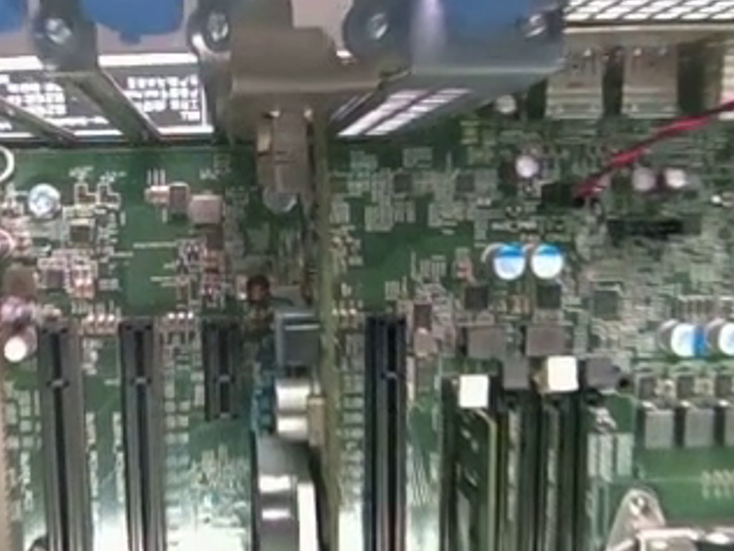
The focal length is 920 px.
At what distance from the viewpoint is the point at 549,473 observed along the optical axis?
240 millimetres

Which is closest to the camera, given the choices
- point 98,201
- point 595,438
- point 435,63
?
point 435,63

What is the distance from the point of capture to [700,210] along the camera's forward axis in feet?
0.800

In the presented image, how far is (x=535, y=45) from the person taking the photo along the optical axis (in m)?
0.124

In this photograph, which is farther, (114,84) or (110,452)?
(110,452)

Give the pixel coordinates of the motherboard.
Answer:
(679,366)

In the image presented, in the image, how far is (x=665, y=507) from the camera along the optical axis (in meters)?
0.247

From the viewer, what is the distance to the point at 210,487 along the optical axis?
229 millimetres

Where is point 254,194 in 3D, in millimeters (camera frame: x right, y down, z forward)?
(-28, -20, 227)

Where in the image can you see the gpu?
(286, 547)

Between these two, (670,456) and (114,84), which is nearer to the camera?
(114,84)

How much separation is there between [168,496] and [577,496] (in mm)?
105

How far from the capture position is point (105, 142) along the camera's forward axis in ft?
0.719

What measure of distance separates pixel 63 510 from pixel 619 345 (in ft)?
0.486

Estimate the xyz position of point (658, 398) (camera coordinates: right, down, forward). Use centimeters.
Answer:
(7.5, 3.2, 24.5)

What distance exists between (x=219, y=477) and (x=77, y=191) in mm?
80

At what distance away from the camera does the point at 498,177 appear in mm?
236

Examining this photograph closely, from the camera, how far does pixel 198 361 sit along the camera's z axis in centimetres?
22.8

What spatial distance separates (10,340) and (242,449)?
6.4cm
